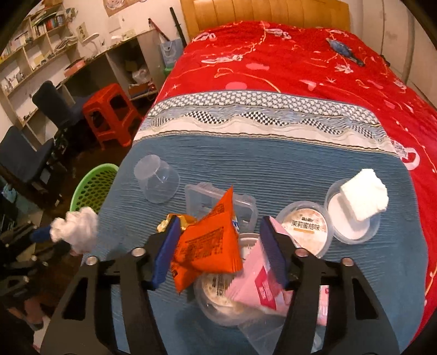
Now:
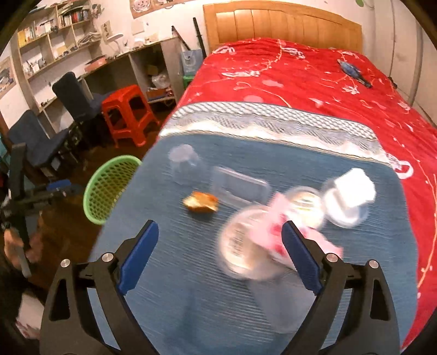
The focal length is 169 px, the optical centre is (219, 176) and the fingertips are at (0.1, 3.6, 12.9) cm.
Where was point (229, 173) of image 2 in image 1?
[205, 191]
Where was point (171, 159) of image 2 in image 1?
[136, 176]
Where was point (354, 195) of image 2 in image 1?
[364, 204]
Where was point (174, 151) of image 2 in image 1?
[138, 166]
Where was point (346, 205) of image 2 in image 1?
[355, 216]
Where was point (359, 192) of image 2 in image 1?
[371, 199]
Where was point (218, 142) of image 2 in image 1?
[195, 143]
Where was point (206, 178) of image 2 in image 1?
[182, 193]
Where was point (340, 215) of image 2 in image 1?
[348, 228]
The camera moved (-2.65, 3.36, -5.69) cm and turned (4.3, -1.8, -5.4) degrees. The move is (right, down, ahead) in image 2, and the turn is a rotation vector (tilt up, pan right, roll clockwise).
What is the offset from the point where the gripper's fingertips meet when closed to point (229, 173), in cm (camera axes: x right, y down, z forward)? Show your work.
Same point in image 1: (205, 191)
Lens distortion: small
With the camera's turn undone = (205, 191) rotated by (-4.3, 1.8, 5.4) degrees = (208, 203)
Disparity in y = 203 - 173 = 30 px
Pixels from centre = 203 - 176 = 27 px
Depth = (focal length * move down - pixels from centre * move ahead) / disparity = (169 * 3.36 - 27 * (-5.69)) / 30 = (567.84 - (-153.63)) / 30 = 721.47 / 30 = 24.0 cm
Right of the camera = (x - centre x) * depth / focal length = (229 - 219) * 24.0 / 169 = 1.4 cm
Down from the camera = (y - centre y) * depth / focal length = (173 - 176) * 24.0 / 169 = -0.4 cm
Offset = (right, down, depth) - fingertips = (1.4, -0.4, 24.0) - (0.1, 3.6, 12.9) = (1.3, -4.0, 11.1) cm
Between the fingers? no
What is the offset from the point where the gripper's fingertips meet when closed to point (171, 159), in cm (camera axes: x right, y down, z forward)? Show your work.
Same point in image 1: (136, 176)
Lens distortion: too large to triangulate
Depth ~ 27.0 cm
Right of the camera ~ -8.0 cm
Down from the camera ~ -2.8 cm
Offset = (right, down, depth) - fingertips = (-8.0, -2.8, 27.0) - (0.1, 3.6, 12.9) = (-8.1, -6.4, 14.1) cm
Between the fingers? no
